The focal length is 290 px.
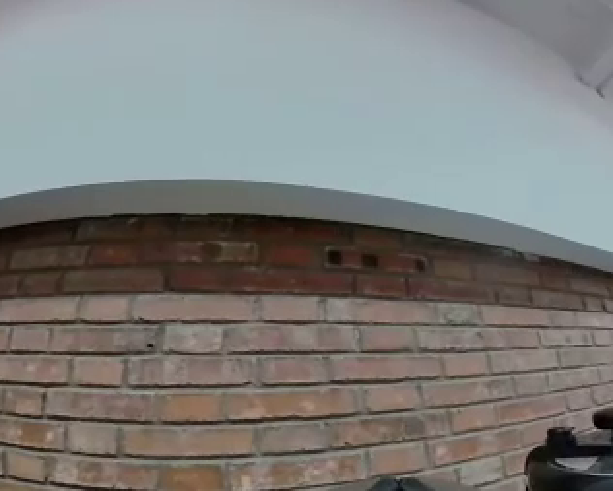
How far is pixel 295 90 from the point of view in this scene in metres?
0.66

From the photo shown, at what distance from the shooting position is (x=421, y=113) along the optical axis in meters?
0.68

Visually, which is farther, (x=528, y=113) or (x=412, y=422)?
(x=528, y=113)

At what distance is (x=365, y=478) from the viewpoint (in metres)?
0.39

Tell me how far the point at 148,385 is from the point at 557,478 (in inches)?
23.86

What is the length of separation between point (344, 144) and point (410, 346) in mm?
415

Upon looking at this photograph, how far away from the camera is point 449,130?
664 mm

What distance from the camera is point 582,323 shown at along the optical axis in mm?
580

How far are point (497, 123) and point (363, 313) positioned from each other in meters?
0.68

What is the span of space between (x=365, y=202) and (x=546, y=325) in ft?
1.83

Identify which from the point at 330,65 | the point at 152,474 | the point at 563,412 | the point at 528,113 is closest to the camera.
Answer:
the point at 152,474

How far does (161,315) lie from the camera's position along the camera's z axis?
53.7cm

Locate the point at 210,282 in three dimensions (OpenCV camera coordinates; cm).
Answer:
(-18.3, 6.4, 57.5)

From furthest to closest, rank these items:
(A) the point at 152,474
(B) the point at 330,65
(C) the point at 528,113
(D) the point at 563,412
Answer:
1. (C) the point at 528,113
2. (B) the point at 330,65
3. (D) the point at 563,412
4. (A) the point at 152,474

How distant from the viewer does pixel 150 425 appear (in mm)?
435

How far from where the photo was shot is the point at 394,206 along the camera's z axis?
1.797ft

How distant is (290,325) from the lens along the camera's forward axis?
21.22 inches

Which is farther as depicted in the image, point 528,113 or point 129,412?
point 528,113

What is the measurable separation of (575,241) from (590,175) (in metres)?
0.40

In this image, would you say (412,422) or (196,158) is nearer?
(412,422)

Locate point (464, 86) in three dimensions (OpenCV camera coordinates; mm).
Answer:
(439, -517, 812)

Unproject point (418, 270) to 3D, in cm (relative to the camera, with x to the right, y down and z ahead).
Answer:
(24.1, 4.8, 61.7)

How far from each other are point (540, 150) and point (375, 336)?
2.468 ft
